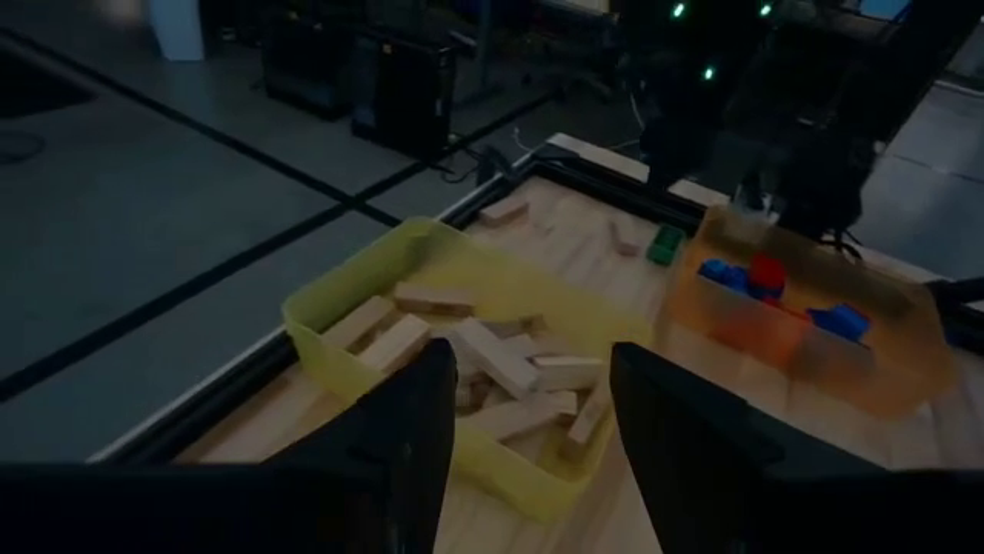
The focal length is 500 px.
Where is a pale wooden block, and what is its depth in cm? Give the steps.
Pixel: (508, 368)
Edge pixels: (455, 325), (532, 389)
Apparent size = √((532 - 455)² + (389 - 325)²) = 100 px
Physical size ≈ 7.9 cm
Depth = focal length × physical size / apparent size = 500 × 7.9 / 100 = 39.5 cm
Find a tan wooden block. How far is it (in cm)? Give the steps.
Pixel: (418, 299)
Edge pixels: (394, 295), (473, 304)
Apparent size = √((473 - 394)² + (304 - 295)²) = 80 px
Physical size ≈ 7.7 cm
Depth = focal length × physical size / apparent size = 500 × 7.7 / 80 = 48.1 cm
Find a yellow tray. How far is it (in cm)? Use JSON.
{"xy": [425, 254], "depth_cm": 51.2}
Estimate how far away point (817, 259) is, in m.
0.61
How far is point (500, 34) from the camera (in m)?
4.11
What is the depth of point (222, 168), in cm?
220.0
